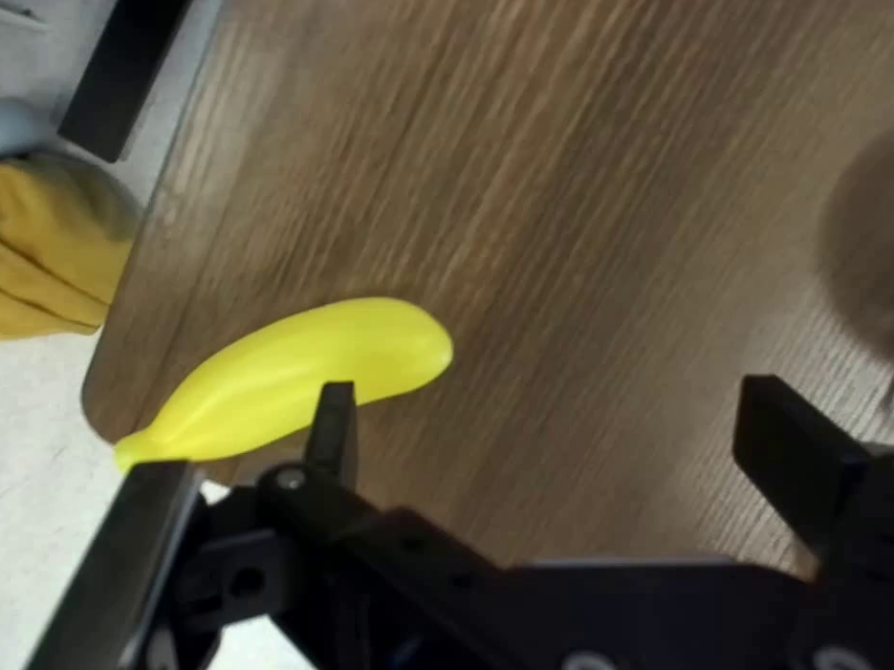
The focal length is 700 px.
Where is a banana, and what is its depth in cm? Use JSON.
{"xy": [369, 341], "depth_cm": 19.9}
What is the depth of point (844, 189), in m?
0.22
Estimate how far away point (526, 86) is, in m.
0.20
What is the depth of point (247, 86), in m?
0.20
